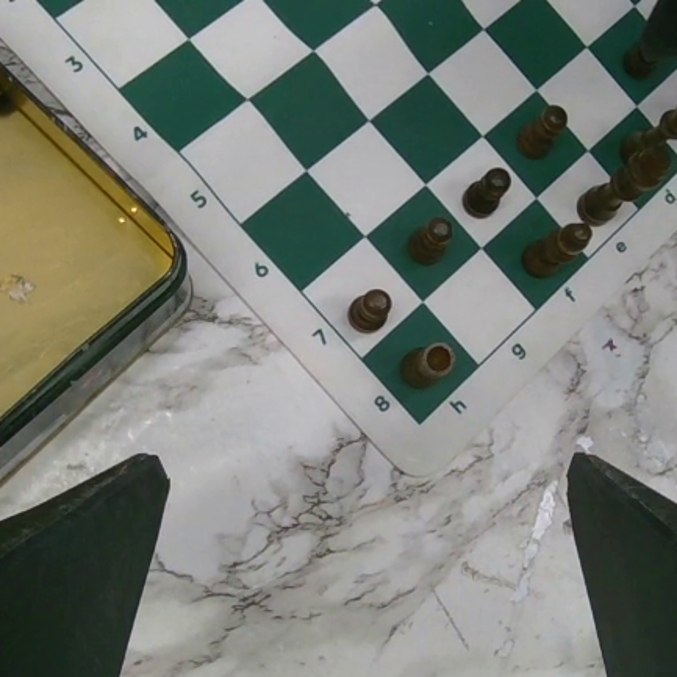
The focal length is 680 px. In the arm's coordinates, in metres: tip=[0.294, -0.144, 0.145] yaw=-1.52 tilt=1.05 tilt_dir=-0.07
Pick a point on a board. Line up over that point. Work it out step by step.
Board: at (305, 118)
Spot straight below the gripper: (311, 481)
Offset right in the picture: about -0.005 m
Offset up in the picture: about 0.153 m
Picture right, in the arm's axes = (cos(yaw), sin(yaw)) = (cos(-1.52), sin(-1.52)) = (0.051, -0.999)
Picture up, in the arm's axes = (-sin(yaw), cos(yaw)) = (0.999, 0.051)
Move = offset right * picture right + offset up * picture up = -0.005 * (0.051, -0.999) + 0.153 * (0.999, 0.051) = (0.153, 0.013) m
Goal = tip + move = (0.294, -0.144) + (0.153, 0.013) = (0.447, -0.131) m
Length of the move = sqrt(0.153^2 + 0.013^2) = 0.154 m
Lined up before moving (within 0.02 m)? 0.154 >= 0.02, so no
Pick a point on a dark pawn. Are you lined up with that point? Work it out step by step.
Dark pawn: at (485, 194)
Spot straight below the gripper: (311, 481)
Offset right in the picture: about 0.069 m
Offset up in the picture: about 0.119 m
Picture right, in the arm's axes = (cos(yaw), sin(yaw)) = (cos(-1.52), sin(-1.52)) = (0.051, -0.999)
Picture up, in the arm's axes = (-sin(yaw), cos(yaw)) = (0.999, 0.051)
Move = offset right * picture right + offset up * picture up = 0.069 * (0.051, -0.999) + 0.119 * (0.999, 0.051) = (0.122, -0.063) m
Goal = tip + move = (0.294, -0.144) + (0.122, -0.063) = (0.416, -0.207) m
Length of the move = sqrt(0.122^2 + (-0.063)^2) = 0.137 m
Lined up (within 0.02 m)? 0.137 >= 0.02, so no
